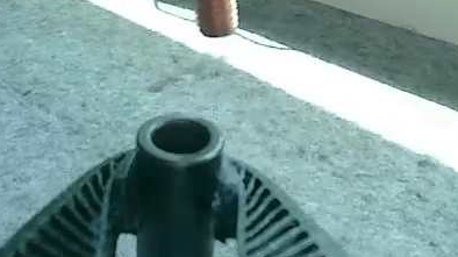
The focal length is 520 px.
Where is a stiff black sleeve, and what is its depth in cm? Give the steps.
Position in the image: (178, 187)
Opposite edges: (127, 193), (216, 204)
Size in pixels = sqrt((216 - 127)^2 + (204 - 193)^2) = 90 px
Physical size: about 1.9 cm
Depth = focal length * physical size / size in pixels = 520 * 1.9 / 90 = 11.0 cm
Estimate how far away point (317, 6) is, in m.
0.529
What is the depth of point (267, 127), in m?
0.357
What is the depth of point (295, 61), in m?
0.434
